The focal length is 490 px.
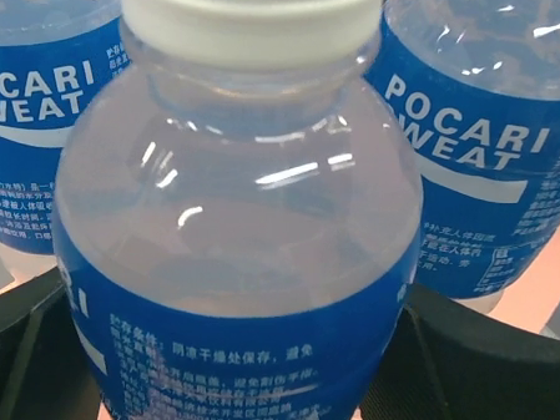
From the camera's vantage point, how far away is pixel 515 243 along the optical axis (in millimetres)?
130

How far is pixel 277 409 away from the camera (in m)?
0.075

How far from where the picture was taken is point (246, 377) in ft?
0.223

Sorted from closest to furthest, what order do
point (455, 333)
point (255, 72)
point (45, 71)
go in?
point (255, 72), point (455, 333), point (45, 71)

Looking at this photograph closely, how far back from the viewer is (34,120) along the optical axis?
10.7cm

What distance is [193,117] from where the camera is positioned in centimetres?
6.2

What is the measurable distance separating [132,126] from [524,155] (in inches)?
3.29

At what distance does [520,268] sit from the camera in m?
0.143

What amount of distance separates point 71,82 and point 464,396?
0.097 meters

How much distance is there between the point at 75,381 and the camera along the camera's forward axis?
0.345ft

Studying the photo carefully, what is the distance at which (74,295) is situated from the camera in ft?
0.236

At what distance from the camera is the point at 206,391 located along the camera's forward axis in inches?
2.78

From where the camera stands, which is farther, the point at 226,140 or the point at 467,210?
the point at 467,210

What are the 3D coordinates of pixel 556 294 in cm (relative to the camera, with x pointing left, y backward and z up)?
(-14.5, -27.3, -4.4)

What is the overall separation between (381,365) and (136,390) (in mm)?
52

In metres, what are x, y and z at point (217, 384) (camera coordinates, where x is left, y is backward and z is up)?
(0.009, -0.069, -0.024)

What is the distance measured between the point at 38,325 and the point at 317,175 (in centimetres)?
5.6

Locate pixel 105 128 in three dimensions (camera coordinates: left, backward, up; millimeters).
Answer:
(25, -68, 12)

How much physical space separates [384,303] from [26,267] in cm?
11.4

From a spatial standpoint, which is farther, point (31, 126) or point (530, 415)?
point (31, 126)

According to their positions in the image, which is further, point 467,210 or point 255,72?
point 467,210

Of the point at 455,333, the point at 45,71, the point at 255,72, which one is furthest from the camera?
the point at 45,71
